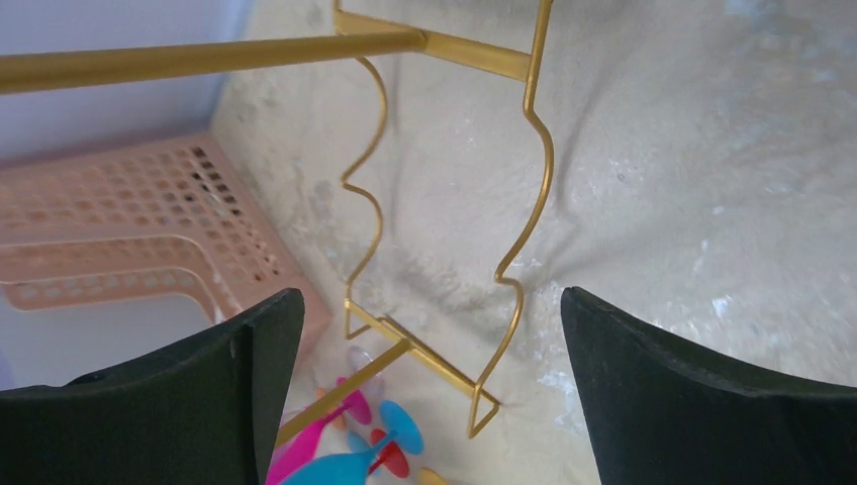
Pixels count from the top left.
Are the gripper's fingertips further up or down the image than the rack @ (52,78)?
down
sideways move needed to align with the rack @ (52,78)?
left: 0.112 m
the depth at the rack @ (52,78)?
about 0.128 m
